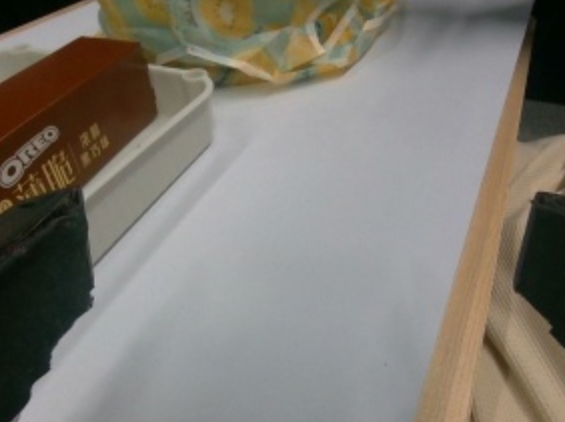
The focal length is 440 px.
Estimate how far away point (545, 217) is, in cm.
8.1
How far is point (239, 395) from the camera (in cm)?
16.0
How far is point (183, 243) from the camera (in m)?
0.22
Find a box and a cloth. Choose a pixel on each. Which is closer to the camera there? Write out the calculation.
Box: at (27, 141), depth ≈ 21.2 cm
Cloth: at (257, 15), depth ≈ 33.1 cm
Depths: 21.2 < 33.1
Answer: box
